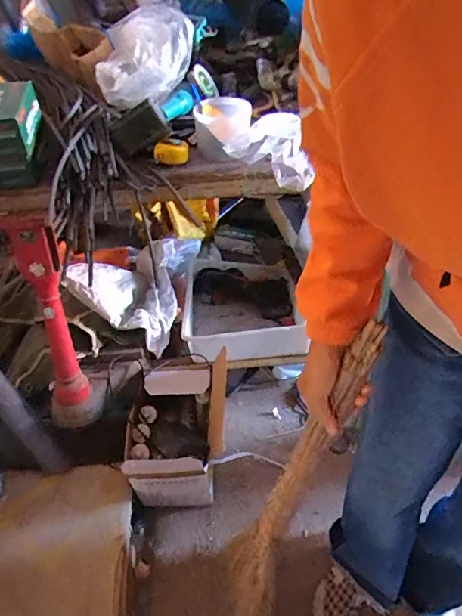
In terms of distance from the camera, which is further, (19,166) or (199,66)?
(199,66)

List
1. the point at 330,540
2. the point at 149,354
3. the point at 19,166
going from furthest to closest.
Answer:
the point at 149,354 → the point at 330,540 → the point at 19,166

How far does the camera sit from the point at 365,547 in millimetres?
869

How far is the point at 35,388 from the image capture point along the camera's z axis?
3.776 ft

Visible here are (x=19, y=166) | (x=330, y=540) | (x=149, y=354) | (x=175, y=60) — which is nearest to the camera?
(x=19, y=166)

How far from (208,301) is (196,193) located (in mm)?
725

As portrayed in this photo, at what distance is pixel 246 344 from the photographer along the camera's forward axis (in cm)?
124.8

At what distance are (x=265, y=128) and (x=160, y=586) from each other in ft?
3.403

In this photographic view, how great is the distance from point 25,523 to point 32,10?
1.221 meters

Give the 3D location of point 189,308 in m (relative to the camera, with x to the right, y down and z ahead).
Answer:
(-0.130, 0.001, 1.378)

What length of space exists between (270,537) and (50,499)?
596 millimetres

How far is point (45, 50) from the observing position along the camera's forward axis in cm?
112.2

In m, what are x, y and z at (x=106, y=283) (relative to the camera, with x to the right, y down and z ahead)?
(-0.368, -0.071, 1.314)

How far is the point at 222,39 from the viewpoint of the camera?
1258 millimetres

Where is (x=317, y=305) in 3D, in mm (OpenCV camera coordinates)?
(96, -2, 498)

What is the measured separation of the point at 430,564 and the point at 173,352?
33.62 inches

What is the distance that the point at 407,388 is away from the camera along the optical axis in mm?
600

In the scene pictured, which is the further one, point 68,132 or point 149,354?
point 149,354

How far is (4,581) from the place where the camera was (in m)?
0.935

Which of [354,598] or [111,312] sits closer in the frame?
[354,598]

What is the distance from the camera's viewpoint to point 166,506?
115.7cm

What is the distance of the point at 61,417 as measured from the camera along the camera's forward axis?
1.036 metres

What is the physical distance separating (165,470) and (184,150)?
684 mm
